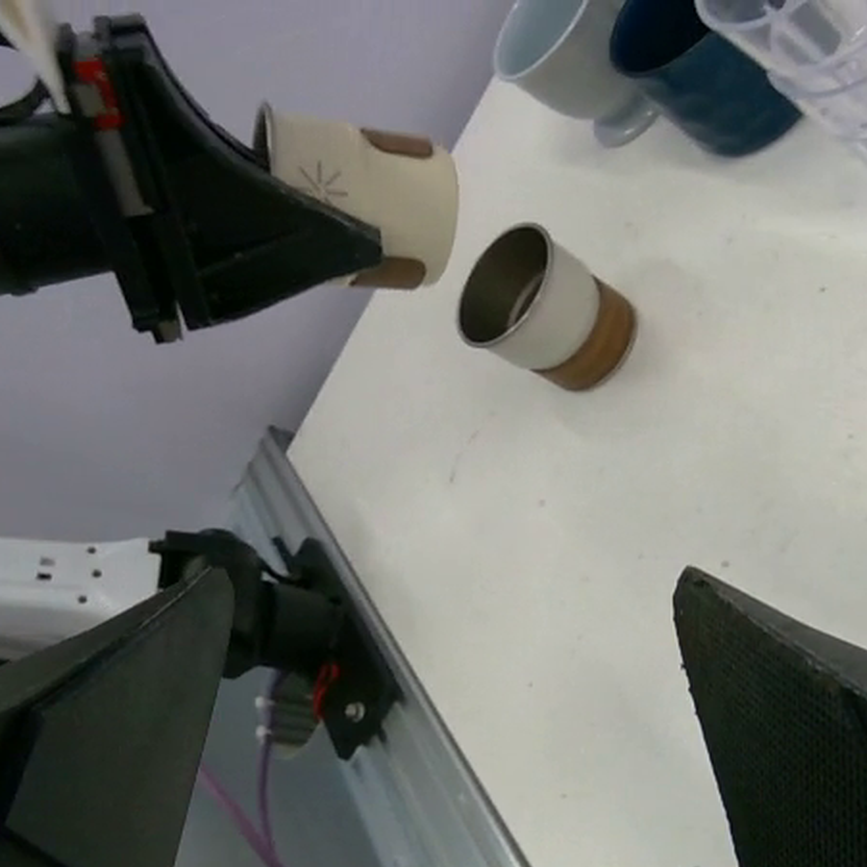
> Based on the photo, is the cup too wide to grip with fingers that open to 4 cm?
yes
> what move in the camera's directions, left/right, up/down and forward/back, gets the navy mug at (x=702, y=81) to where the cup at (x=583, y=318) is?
left 5.4 cm, then down 11.2 cm, then forward 4.4 cm
